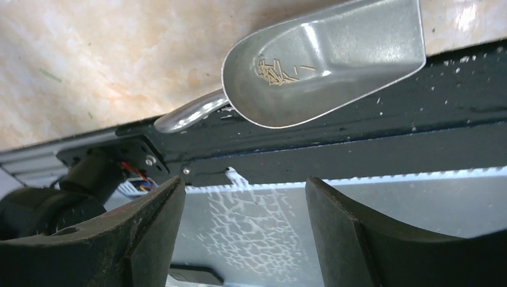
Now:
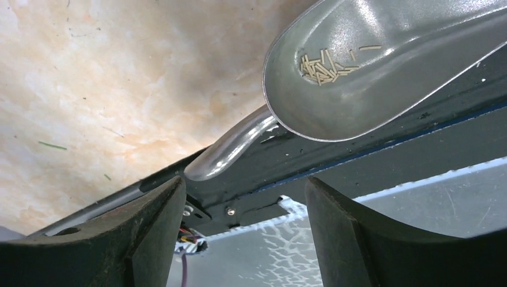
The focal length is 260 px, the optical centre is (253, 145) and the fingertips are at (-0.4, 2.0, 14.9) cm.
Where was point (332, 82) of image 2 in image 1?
[278, 85]
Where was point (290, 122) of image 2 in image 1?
[238, 106]
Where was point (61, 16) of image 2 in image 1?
out of view
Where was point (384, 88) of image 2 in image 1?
[310, 98]
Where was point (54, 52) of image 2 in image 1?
[74, 2]
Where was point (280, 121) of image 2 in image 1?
[231, 103]
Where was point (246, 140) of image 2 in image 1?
[205, 111]
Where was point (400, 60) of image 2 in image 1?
[326, 82]
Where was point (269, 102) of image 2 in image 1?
[224, 87]
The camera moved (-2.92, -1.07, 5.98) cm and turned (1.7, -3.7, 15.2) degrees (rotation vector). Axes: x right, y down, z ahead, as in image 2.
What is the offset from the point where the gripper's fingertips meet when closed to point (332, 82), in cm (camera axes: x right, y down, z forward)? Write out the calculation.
Match in image 1: (278, 85)
Lens distortion: small
With the camera's turn undone = (278, 85) rotated by (-1.7, 3.7, -15.2) degrees = (279, 86)
Shift in x = 279 - 332 = -53 px
Pixels from centre = 279 - 253 = 26 px
Depth = (focal length * move right - pixels from centre * move ahead) / shift = (260 * (-2.92) - 26 * 5.98) / (-53) = (-759.2 - 155.48) / (-53) = -914.68 / (-53) = 17.3 cm
Right of the camera = (x - centre x) * depth / focal length = (332 - 253) * 17.3 / 260 = 5.3 cm
Down from the camera = (y - centre y) * depth / focal length = (82 - 145) * 17.3 / 260 = -4.2 cm
Offset = (right, down, depth) - fingertips = (5.3, -4.2, 17.3) - (-0.4, 2.0, 14.9) = (5.7, -6.2, 2.4) cm
Would the fingertips close on that exact spot? no
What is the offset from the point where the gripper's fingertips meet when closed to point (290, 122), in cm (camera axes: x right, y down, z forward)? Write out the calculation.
Match in image 1: (238, 106)
Lens distortion: small
With the camera's turn undone = (238, 106) rotated by (-1.7, 3.7, -15.2) degrees = (246, 117)
Shift in x = 246 - 290 = -44 px
Pixels from centre = 246 - 253 = -7 px
Depth = (focal length * move right - pixels from centre * move ahead) / shift = (260 * (-2.92) - (-7) * 5.98) / (-44) = (-759.2 - (-41.86)) / (-44) = -717.34 / (-44) = 16.3 cm
Right of the camera = (x - centre x) * depth / focal length = (290 - 253) * 16.3 / 260 = 2.3 cm
Down from the camera = (y - centre y) * depth / focal length = (122 - 145) * 16.3 / 260 = -1.4 cm
Offset = (right, down, depth) - fingertips = (2.3, -1.4, 16.3) - (-0.4, 2.0, 14.9) = (2.7, -3.4, 1.4) cm
Would the fingertips close on that exact spot? no
